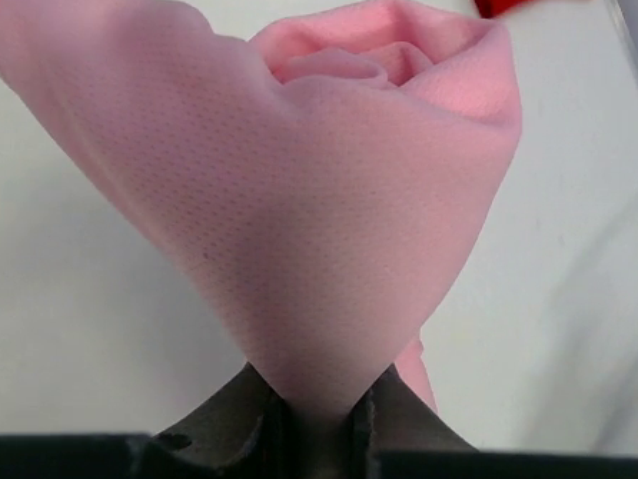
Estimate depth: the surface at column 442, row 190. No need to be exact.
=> Approx. 0.09 metres
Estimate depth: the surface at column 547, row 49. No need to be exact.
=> Approx. 0.58 metres
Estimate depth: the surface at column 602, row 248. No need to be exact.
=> Approx. 0.58 metres
